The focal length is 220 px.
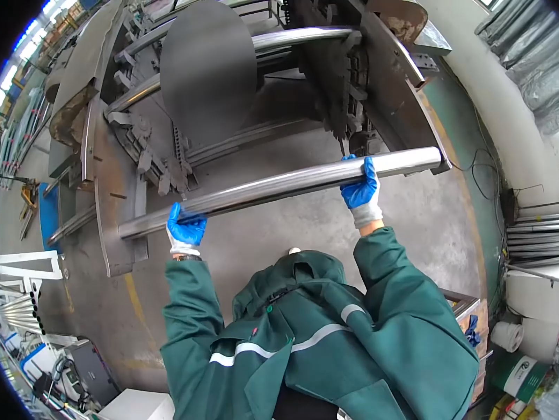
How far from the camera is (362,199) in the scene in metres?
0.451

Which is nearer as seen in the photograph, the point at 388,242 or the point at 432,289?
the point at 432,289

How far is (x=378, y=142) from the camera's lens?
103.0 centimetres

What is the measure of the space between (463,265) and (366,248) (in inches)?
63.98

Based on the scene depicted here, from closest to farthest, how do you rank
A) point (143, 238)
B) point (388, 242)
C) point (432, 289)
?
point (432, 289) < point (388, 242) < point (143, 238)

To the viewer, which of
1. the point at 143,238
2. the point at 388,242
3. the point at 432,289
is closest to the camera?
the point at 432,289

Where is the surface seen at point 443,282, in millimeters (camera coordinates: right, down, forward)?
(1310, 572, 1274)

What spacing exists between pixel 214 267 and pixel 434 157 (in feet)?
4.322

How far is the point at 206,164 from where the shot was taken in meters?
1.466

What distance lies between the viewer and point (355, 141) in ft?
3.485

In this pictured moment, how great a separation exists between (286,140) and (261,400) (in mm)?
1421

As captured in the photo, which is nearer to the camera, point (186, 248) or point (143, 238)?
point (186, 248)

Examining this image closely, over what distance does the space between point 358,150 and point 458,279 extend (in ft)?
4.545

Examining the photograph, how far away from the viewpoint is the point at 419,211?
1.390 metres

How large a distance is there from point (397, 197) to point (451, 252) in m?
0.675

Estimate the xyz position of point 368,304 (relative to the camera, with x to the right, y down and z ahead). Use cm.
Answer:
(18.0, 19.5, 38.4)

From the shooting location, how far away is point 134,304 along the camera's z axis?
1.313m

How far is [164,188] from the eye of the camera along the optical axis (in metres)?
0.778

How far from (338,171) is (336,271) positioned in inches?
11.36

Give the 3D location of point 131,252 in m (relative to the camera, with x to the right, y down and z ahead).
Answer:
(-0.473, 0.126, 0.554)

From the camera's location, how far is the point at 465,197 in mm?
1329

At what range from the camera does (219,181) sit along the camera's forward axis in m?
1.494
